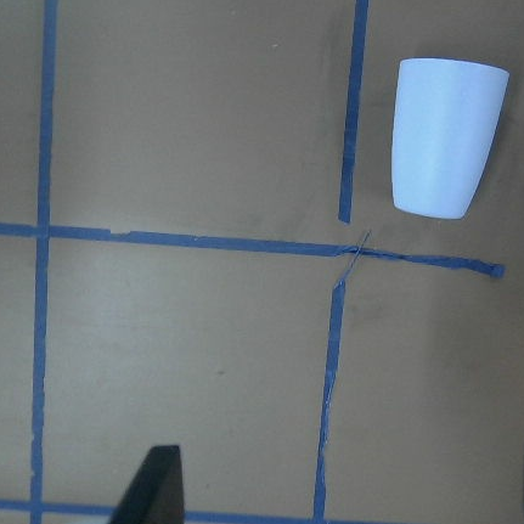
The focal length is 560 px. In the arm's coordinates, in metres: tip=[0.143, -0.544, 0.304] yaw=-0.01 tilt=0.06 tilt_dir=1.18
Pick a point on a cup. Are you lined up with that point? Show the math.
Cup: at (450, 137)
Going straight down, the gripper lands at: (317, 305)
Error right in the picture: about 0.095 m
Error up in the picture: about 0.126 m
Picture right, in the arm's axes = (cos(yaw), sin(yaw)) = (cos(-0.01), sin(-0.01)) = (1.000, -0.010)
Picture up, in the arm's axes = (-sin(yaw), cos(yaw)) = (0.010, 1.000)
Move = error right * picture right + error up * picture up = 0.095 * (1.000, -0.010) + 0.126 * (0.010, 1.000) = (0.096, 0.125) m
New position = tip + move = (0.143, -0.544) + (0.096, 0.125) = (0.239, -0.419) m
Length of the move = sqrt(0.096^2 + 0.125^2) = 0.158 m
Lined up (within 0.02 m)? 0.158 >= 0.02, so no
